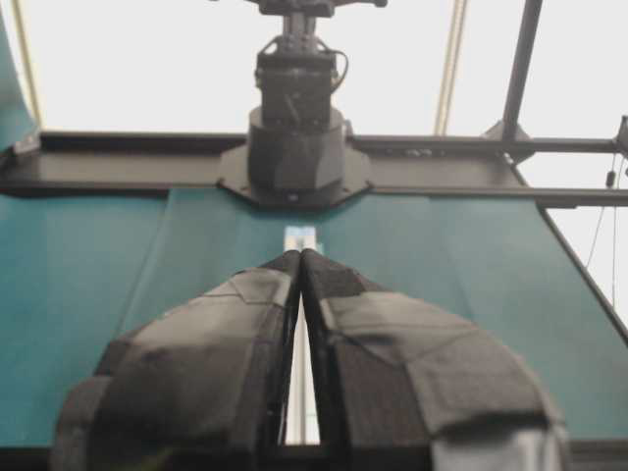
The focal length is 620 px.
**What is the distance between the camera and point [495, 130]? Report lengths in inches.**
roughly 35 inches

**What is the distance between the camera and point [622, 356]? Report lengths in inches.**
roughly 22 inches

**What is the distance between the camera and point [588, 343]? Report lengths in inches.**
roughly 22 inches

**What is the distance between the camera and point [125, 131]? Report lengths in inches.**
roughly 33 inches

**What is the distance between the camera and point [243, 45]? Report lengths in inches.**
roughly 47 inches

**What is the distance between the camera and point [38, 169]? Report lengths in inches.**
roughly 31 inches

